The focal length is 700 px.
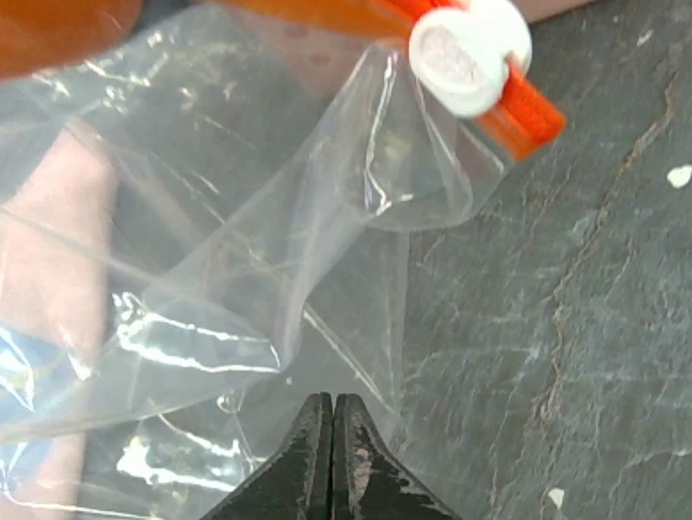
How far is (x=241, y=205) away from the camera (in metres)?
0.28

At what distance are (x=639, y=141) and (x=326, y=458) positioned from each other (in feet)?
0.51

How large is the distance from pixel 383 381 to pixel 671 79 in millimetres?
129

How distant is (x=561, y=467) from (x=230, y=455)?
112 millimetres

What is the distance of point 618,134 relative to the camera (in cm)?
21.8

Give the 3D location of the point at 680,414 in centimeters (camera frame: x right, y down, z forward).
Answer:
(8.4, 3.9, 17.1)

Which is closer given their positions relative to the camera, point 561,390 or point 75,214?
point 561,390

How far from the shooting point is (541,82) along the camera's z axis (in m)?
0.24

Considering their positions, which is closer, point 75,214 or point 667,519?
point 667,519

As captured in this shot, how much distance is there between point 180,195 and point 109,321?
2.36 inches

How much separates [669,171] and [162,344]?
0.19m

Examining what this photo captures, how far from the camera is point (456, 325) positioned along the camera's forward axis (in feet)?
0.70

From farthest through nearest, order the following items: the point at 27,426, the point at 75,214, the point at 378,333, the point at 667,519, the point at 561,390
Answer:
the point at 75,214
the point at 27,426
the point at 378,333
the point at 561,390
the point at 667,519

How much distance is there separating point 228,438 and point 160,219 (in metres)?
0.10

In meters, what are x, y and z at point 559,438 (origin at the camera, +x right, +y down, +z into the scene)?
(0.057, 0.048, 0.182)

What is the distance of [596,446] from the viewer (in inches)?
6.96

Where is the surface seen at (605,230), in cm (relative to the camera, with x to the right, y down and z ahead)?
(7.6, -0.8, 20.4)

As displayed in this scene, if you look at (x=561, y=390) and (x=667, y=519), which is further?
(x=561, y=390)

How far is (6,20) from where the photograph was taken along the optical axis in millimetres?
102

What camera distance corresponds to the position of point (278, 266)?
0.26 m

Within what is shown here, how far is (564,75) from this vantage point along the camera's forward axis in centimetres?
23.8

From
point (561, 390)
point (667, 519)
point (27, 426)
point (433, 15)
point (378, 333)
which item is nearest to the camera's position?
point (433, 15)

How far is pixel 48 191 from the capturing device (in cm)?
32.5
